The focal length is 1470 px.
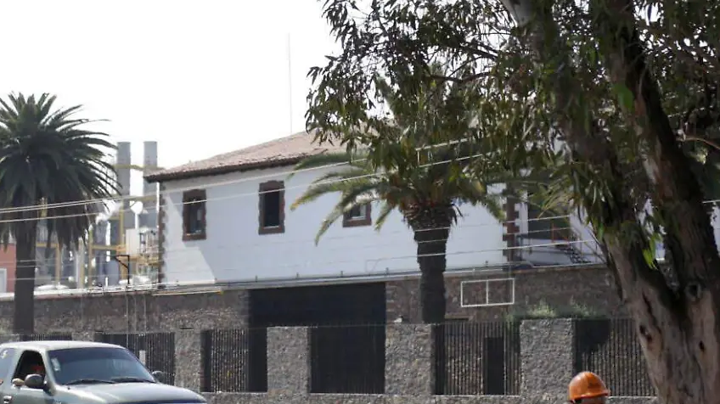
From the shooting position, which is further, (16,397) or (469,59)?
(16,397)

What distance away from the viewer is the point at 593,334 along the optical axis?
3121 centimetres

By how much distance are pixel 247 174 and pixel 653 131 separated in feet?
148

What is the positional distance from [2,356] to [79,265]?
127 ft

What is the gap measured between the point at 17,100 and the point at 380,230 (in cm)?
1231

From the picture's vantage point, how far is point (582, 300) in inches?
1557

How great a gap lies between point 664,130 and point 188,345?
33.5 m

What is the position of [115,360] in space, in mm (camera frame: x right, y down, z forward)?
(-3520, 2287, 21336)

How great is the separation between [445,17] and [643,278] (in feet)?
7.82

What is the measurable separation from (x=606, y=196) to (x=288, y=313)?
42.7 meters

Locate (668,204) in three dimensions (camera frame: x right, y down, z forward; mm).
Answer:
(1584, 8, 7450)

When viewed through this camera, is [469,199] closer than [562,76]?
No

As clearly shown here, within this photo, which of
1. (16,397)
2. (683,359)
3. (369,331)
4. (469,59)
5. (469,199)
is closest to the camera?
(683,359)

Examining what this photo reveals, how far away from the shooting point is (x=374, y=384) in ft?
119

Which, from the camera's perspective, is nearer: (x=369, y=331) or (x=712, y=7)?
(x=712, y=7)

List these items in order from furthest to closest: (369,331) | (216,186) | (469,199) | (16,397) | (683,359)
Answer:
(216,186), (369,331), (16,397), (469,199), (683,359)

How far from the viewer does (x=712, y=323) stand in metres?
7.26

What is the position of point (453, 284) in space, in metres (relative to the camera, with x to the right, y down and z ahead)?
(2.92, 2.57, 45.49)

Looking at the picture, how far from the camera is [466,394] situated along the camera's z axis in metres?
33.7

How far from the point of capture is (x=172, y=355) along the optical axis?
133 ft

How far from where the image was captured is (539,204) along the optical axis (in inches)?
370

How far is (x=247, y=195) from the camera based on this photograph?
52142 millimetres

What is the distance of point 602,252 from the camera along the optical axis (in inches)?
309
